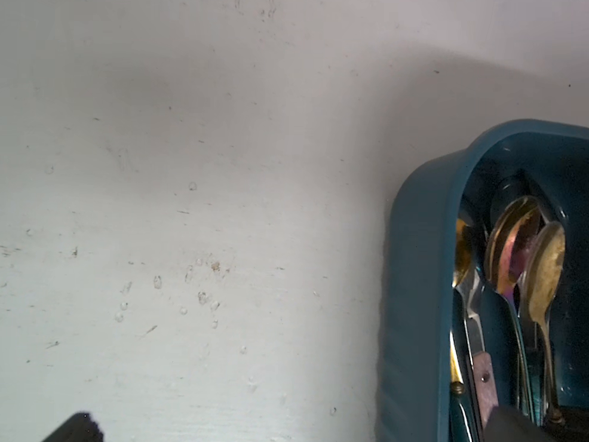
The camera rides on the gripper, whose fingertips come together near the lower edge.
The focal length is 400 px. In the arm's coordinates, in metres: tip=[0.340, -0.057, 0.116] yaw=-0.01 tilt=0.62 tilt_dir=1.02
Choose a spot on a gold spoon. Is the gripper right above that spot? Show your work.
Gold spoon: at (548, 248)
Where the gripper would land: (221, 323)
Error right in the image ≈ 0.175 m
Error up in the image ≈ 0.033 m
Image right, in the arm's axes = (cos(yaw), sin(yaw)) = (cos(-0.01), sin(-0.01)) = (1.000, -0.010)
Image up, in the arm's axes = (-sin(yaw), cos(yaw)) = (0.010, 1.000)
Move = error right * image right + error up * image up = 0.175 * (1.000, -0.010) + 0.033 * (0.010, 1.000) = (0.175, 0.031) m
Goal = tip + move = (0.340, -0.057) + (0.175, 0.031) = (0.515, -0.026) m
Length of the move = sqrt(0.175^2 + 0.031^2) = 0.178 m
Lined up (within 0.02 m)? 0.178 >= 0.02, so no
